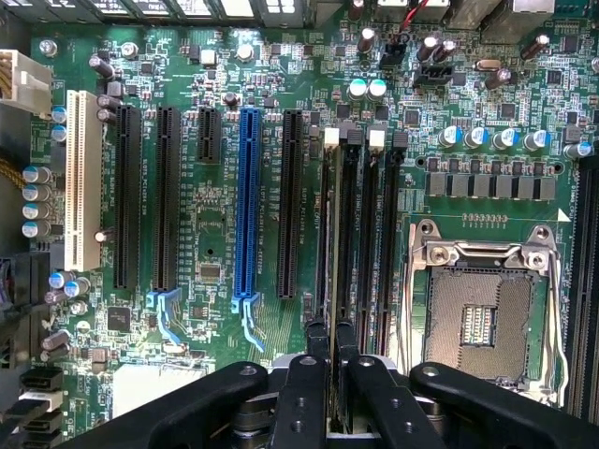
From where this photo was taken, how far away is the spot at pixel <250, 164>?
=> 17.5 centimetres
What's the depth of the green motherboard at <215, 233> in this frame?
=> 18.6 centimetres
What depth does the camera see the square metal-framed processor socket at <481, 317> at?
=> 18.0 centimetres
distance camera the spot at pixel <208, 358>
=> 18.9 centimetres
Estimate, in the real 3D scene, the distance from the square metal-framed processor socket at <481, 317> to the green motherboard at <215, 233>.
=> 13.8 centimetres
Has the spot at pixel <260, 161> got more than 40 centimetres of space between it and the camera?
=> no
